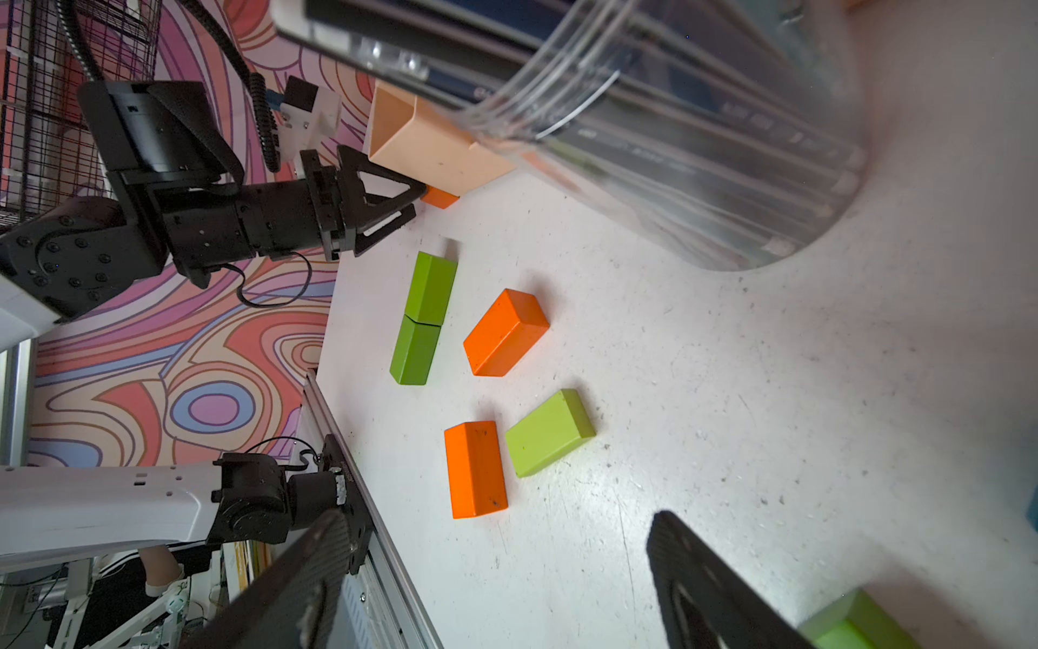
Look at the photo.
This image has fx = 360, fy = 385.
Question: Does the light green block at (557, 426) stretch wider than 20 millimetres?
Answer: Yes

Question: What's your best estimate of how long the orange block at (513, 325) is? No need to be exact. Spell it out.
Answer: Sixty-six millimetres

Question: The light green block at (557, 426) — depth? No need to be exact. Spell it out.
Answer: Two hundred twenty-one millimetres

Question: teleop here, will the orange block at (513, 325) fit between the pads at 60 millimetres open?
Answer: Yes

